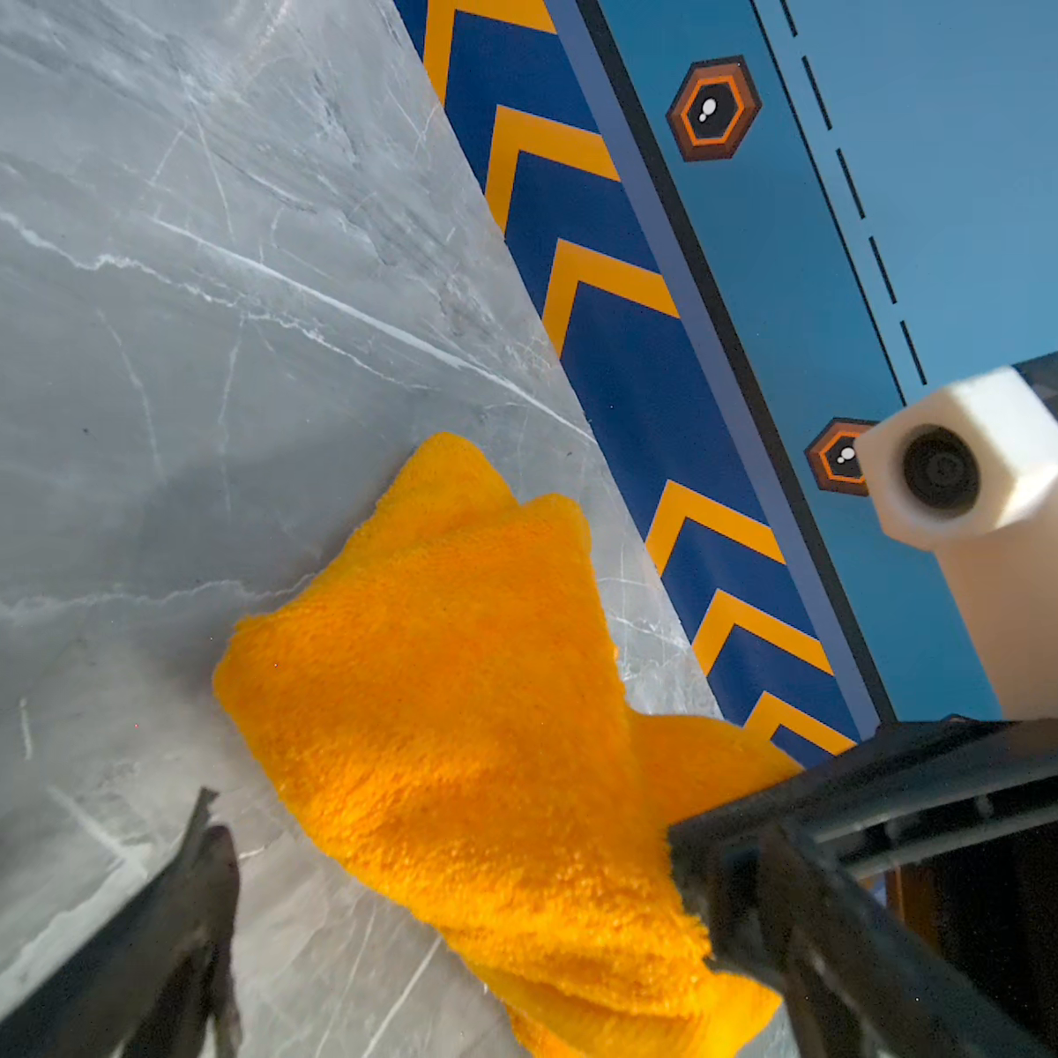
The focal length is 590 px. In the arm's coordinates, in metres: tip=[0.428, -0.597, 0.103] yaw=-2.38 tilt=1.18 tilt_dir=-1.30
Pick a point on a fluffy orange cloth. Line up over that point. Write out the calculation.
Fluffy orange cloth: at (453, 747)
Where the gripper would land: (318, 854)
Error right in the image: about 0.018 m
Error up in the image: about 0.020 m
Image right, in the arm's axes = (cos(yaw), sin(yaw)) = (cos(-2.38), sin(-2.38)) = (-0.724, -0.690)
Image up, in the arm's axes = (-sin(yaw), cos(yaw)) = (0.690, -0.724)
Move = error right * image right + error up * image up = 0.018 * (-0.724, -0.690) + 0.020 * (0.690, -0.724) = (0.001, -0.027) m
Goal = tip + move = (0.428, -0.597) + (0.001, -0.027) = (0.429, -0.624) m
Distance to move = sqrt(0.001^2 + (-0.027)^2) = 0.027 m
Lined up to begin with (within 0.02 m)? 0.027 >= 0.02, so no
